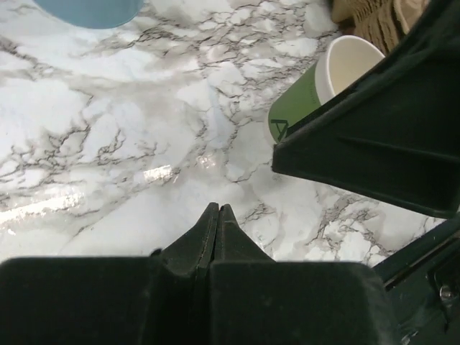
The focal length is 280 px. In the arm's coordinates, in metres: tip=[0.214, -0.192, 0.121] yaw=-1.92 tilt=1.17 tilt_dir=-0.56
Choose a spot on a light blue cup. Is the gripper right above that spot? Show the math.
Light blue cup: at (87, 14)
Spot straight below the gripper: (168, 225)
Error right in the picture ≈ -0.082 m
Error up in the picture ≈ 0.169 m
Picture right, in the arm's axes = (cos(yaw), sin(yaw)) = (cos(-1.92), sin(-1.92)) = (-0.342, -0.940)
Picture up, in the arm's axes = (-sin(yaw), cos(yaw)) = (0.940, -0.342)
Move = error right × picture right + error up × picture up = -0.082 × (-0.342, -0.940) + 0.169 × (0.940, -0.342) = (0.187, 0.019) m
Goal = tip + move = (0.214, -0.192) + (0.187, 0.019) = (0.401, -0.173) m
Length of the move = √(0.187² + 0.019²) = 0.188 m
Lined up (within 0.02 m)? 0.188 ≥ 0.02, so no
